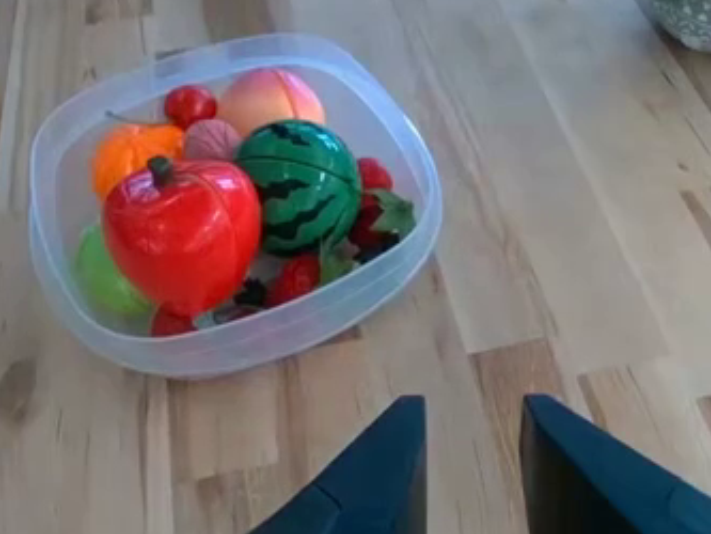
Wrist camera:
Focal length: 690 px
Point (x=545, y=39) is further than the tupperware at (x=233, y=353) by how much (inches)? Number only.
6.6
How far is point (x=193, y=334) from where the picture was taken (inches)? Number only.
10.5
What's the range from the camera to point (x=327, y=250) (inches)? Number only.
11.8
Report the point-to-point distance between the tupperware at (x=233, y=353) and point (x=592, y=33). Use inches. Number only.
12.6
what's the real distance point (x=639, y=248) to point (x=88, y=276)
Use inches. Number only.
10.1
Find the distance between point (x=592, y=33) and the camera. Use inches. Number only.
17.4
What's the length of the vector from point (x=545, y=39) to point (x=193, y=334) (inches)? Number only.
12.0
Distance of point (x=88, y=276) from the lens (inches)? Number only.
11.9
